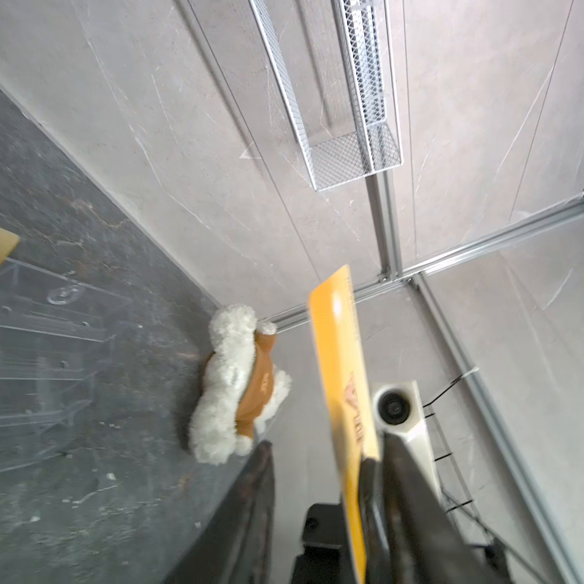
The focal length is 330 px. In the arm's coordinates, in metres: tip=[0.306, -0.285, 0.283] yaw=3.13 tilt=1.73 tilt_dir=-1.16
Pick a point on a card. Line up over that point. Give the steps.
Card: at (341, 363)
Going straight down, the gripper lands at: (329, 464)
Error right in the image ≈ -0.024 m, after correcting for the viewing angle (in raw pixels, the point is right of the landing spot)
Error up in the image ≈ 0.000 m
Image right, in the arm's axes = (cos(yaw), sin(yaw)) = (cos(3.13), sin(3.13)) = (-1.000, 0.012)
Image up, in the arm's axes = (-sin(yaw), cos(yaw)) = (-0.012, -1.000)
Move = error right * image right + error up * image up = -0.024 * (-1.000, 0.012) + 0.000 * (-0.012, -1.000) = (0.024, 0.000) m
Target = tip + move = (0.306, -0.285) + (0.024, 0.000) = (0.330, -0.285) m
Length of the move = sqrt(0.024^2 + 0.000^2) = 0.024 m
Lined up already (within 0.02 m)? 0.024 >= 0.02, so no
